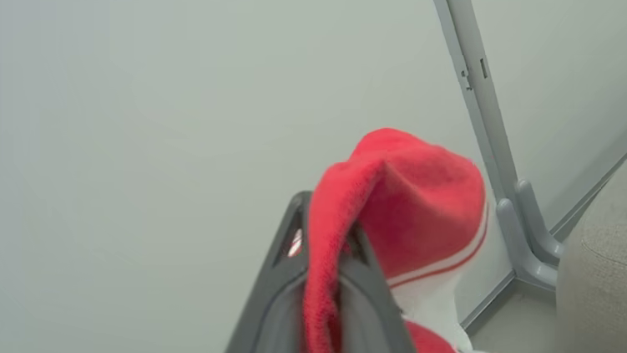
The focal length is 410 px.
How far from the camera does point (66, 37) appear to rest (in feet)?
1.321

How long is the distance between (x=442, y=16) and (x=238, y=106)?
1.268ft

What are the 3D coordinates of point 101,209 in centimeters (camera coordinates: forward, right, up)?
(44.7, -23.5, -3.6)

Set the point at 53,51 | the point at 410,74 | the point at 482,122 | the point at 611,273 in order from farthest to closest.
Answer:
the point at 482,122 → the point at 410,74 → the point at 611,273 → the point at 53,51

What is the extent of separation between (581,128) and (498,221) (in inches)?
12.77

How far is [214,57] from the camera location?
48.5cm

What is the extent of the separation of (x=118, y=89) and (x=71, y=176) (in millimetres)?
107

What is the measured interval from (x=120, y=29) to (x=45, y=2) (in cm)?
7.1

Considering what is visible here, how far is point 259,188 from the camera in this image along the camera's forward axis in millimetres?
544

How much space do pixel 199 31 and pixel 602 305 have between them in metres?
0.562

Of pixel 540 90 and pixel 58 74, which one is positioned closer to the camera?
pixel 58 74

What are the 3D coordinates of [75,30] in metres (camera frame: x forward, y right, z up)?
(0.406, -0.240, 0.148)

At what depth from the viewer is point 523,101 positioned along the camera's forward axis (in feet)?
2.576

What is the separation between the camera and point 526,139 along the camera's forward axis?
0.806 metres

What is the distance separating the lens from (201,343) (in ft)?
1.749

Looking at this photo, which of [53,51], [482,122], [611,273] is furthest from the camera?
[482,122]

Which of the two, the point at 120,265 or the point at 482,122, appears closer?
the point at 120,265

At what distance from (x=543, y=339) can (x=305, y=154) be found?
23.04 inches

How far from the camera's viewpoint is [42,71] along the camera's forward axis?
1.303 ft

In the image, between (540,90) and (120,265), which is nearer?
(120,265)

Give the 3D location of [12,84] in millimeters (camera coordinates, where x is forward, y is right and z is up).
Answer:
(386, -292, 90)

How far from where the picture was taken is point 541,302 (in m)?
0.826

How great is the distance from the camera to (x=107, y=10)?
41.7 cm
